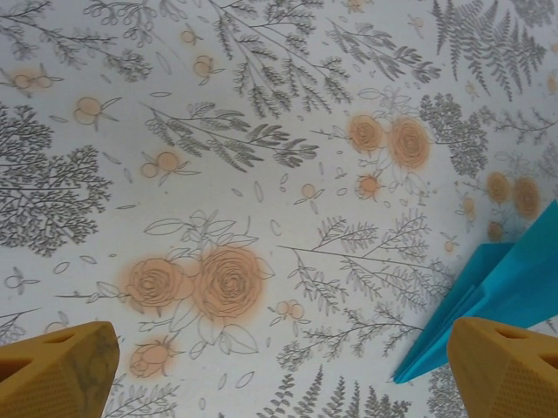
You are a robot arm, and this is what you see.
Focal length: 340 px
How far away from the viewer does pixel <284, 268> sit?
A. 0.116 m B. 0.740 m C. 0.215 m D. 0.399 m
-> C
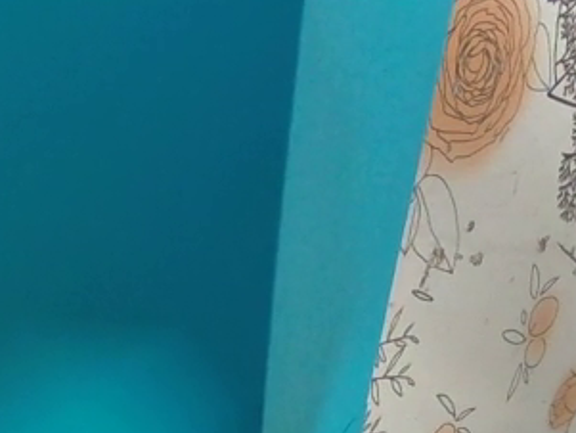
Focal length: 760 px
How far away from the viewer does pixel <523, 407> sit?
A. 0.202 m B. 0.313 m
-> A
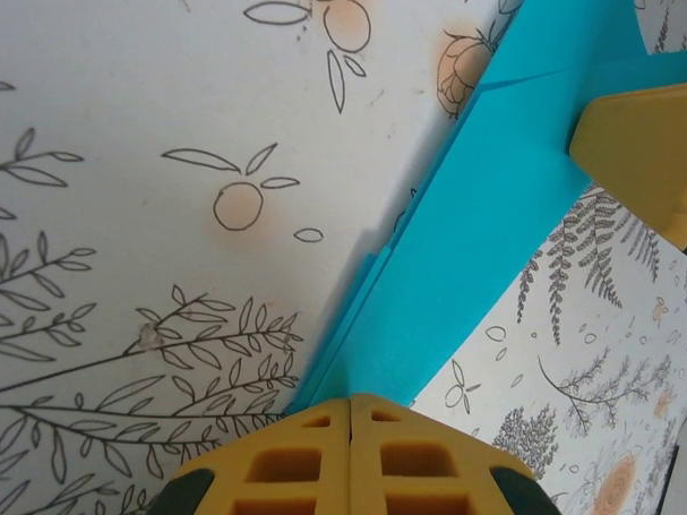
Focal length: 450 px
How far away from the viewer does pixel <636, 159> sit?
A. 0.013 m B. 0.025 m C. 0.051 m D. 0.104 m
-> D
